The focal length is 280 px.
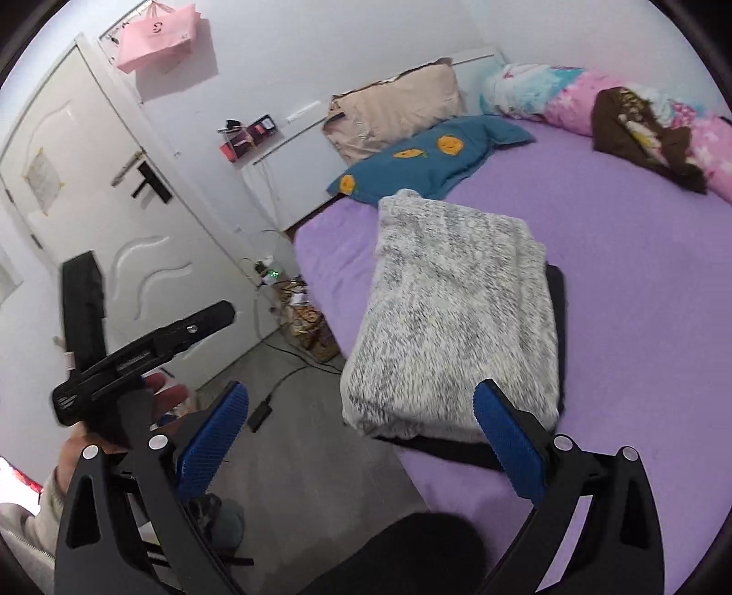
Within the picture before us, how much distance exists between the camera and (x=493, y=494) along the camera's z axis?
198 mm

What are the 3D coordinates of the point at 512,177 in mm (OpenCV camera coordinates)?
(351, -306, 536)

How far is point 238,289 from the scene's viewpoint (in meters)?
1.371

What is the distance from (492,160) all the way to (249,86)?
109.2cm

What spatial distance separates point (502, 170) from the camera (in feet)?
1.884

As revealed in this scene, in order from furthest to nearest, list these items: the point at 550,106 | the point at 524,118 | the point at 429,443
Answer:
the point at 524,118 → the point at 550,106 → the point at 429,443

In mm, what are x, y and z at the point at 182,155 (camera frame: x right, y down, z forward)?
(-824, -710, 968)

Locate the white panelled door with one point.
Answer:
[92,220]

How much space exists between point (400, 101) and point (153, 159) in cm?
116.3

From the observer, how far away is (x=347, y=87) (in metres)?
1.029

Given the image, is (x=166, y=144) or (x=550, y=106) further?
(x=166, y=144)

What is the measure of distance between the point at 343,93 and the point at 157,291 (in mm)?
1372

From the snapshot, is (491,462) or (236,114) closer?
(491,462)

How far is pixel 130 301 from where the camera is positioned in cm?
116.5

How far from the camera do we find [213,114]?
36.30 inches

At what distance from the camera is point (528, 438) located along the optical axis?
0.213 ft

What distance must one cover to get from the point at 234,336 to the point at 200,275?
39.6 cm

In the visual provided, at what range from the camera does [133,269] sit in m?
1.108
